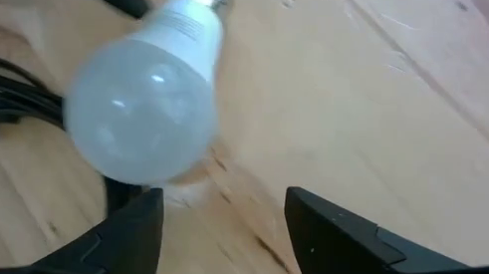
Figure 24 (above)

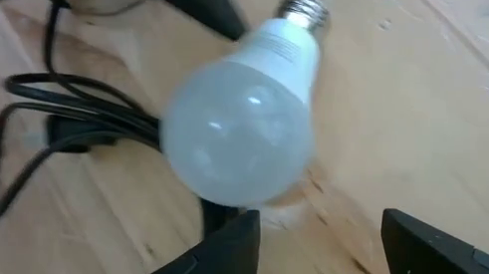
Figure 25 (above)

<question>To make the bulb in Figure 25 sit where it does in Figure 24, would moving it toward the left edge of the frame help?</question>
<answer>yes</answer>
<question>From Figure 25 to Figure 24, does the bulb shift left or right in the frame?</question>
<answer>left</answer>
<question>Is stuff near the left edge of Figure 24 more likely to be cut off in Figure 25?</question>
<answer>no</answer>
